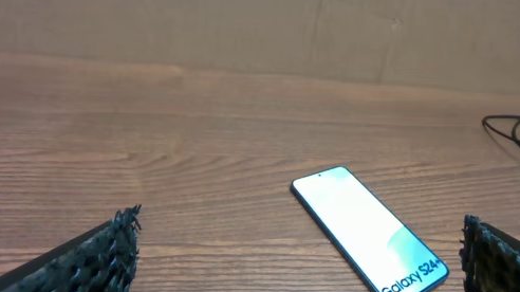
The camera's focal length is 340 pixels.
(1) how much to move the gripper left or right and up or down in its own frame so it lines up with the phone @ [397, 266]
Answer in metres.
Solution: 0.082 metres to the right; 0.174 metres down
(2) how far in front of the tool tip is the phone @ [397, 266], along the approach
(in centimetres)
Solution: 13.6 centimetres
